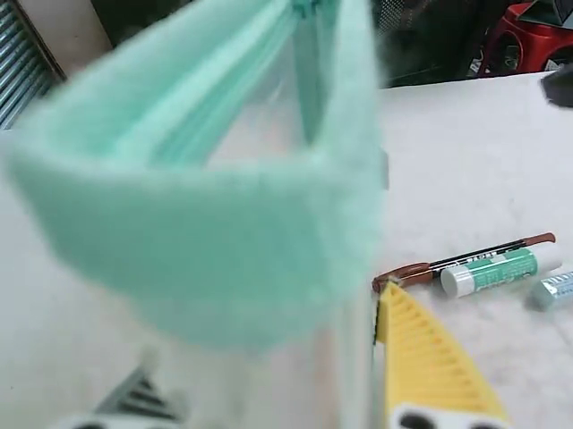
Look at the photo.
(1) Guess how far point (546, 272) is from the lens. Use metres. Format: JSON
Solution: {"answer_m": 0.276}
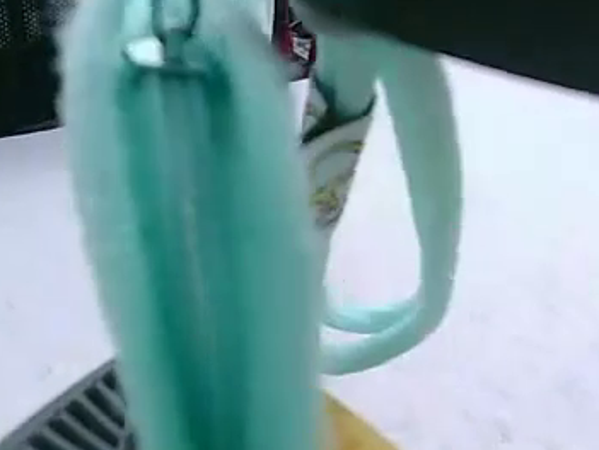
(2) Guess how far point (50, 367) is from the lens. Use metres. Format: JSON
Solution: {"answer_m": 0.339}
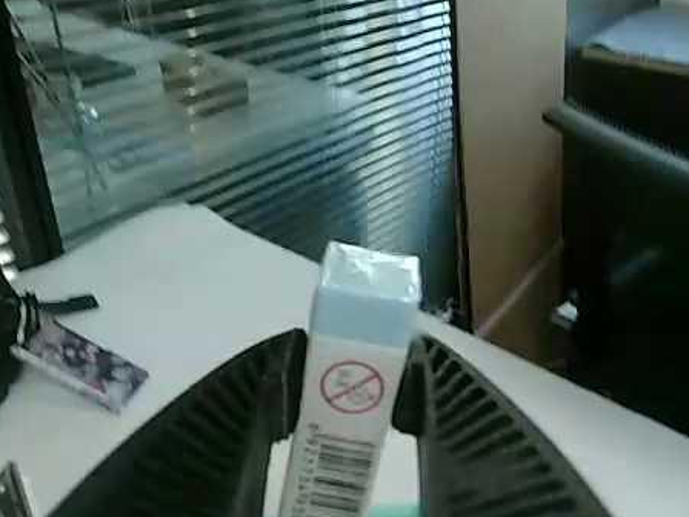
(3) Guess how far point (234, 151) is from the lens. Use metres. Format: JSON
Solution: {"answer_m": 0.949}
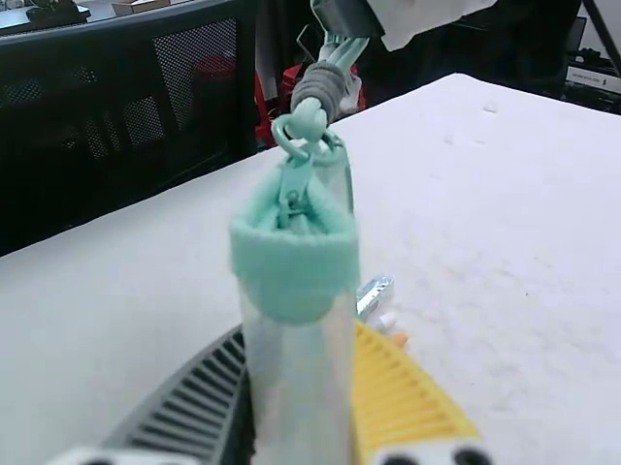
(4) Guess how far point (29, 262) is from the lens. Use metres. Format: JSON
Solution: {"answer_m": 0.453}
